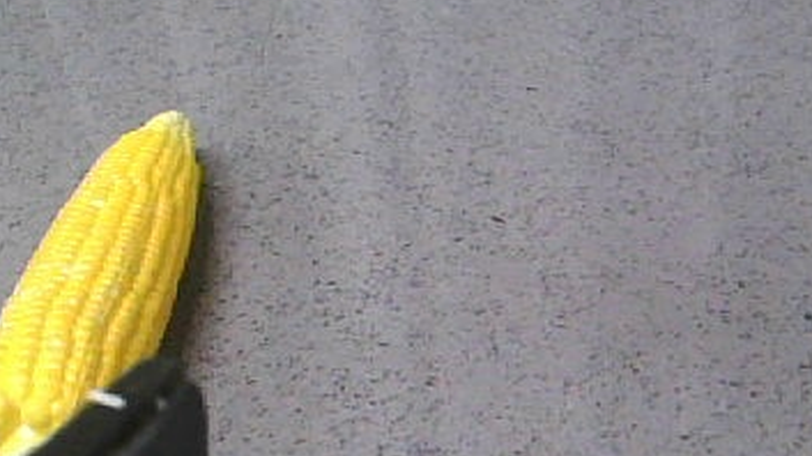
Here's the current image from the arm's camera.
the corn L/R of the jaws	Left
the corn axial distance ahead of gripper	21.2 cm
